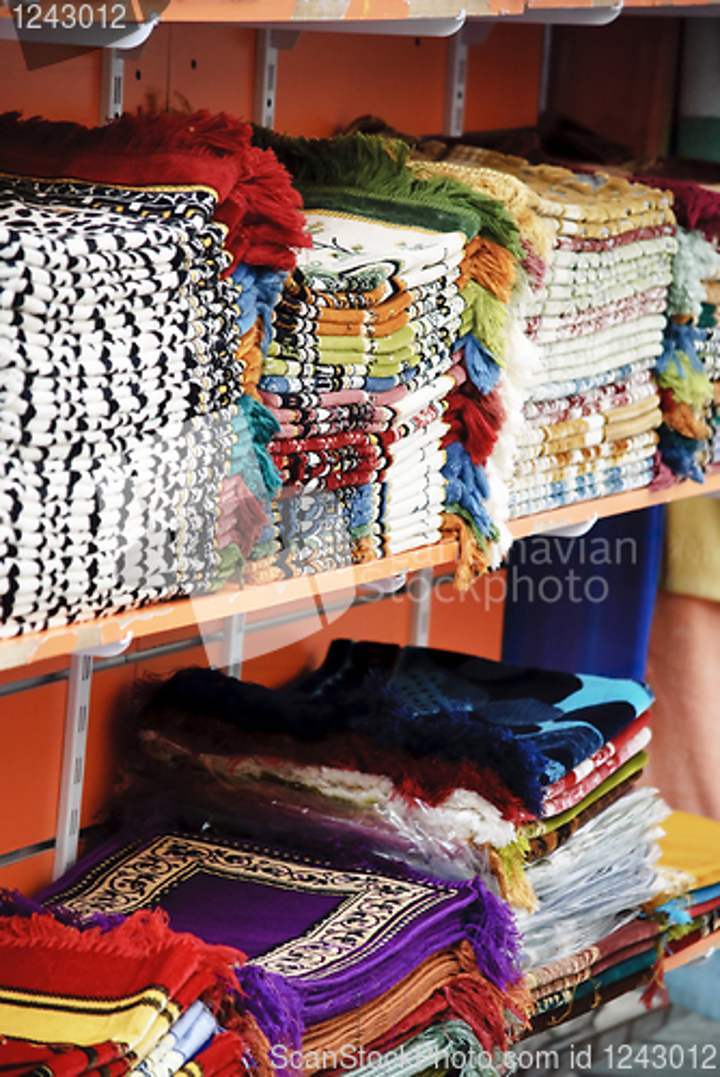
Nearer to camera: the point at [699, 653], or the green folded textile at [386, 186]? the green folded textile at [386, 186]
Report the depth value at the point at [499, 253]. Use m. 1.56 m
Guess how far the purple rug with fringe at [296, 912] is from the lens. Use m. 1.57 m
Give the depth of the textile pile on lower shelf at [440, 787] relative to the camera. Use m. 1.64 m
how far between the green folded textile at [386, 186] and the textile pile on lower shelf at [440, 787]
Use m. 0.46 m
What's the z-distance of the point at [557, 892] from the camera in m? 1.73 m
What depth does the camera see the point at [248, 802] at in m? 1.70 m
